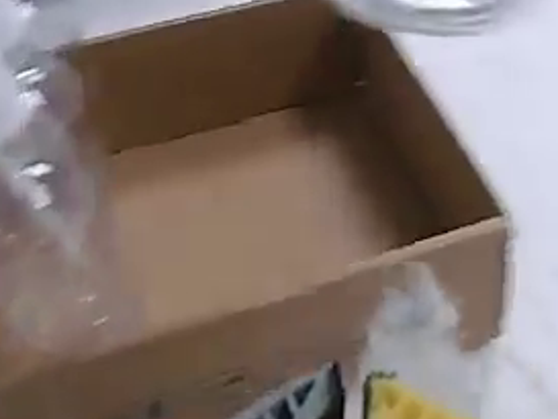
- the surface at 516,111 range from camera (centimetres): 42.3
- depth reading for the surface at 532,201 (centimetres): 38.4
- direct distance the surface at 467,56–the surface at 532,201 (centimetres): 10.9
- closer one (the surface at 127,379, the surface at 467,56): surface at 127,379
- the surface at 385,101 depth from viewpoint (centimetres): 41.7
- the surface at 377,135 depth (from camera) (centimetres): 42.3
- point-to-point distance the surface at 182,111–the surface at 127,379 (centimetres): 16.9
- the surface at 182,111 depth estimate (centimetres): 43.3
